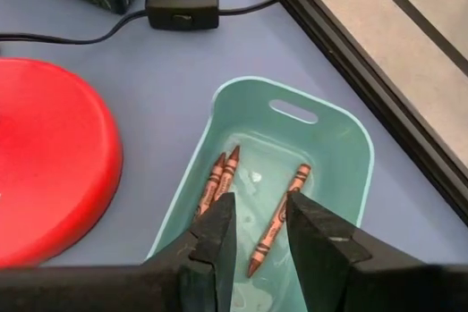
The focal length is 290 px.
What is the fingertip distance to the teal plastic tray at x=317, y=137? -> 0.115 metres
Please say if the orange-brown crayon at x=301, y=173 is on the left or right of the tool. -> right
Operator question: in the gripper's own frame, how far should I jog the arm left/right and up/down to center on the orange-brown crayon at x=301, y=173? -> 0.040 metres right, then 0.030 metres down
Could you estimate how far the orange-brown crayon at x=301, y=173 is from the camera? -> 0.218 metres
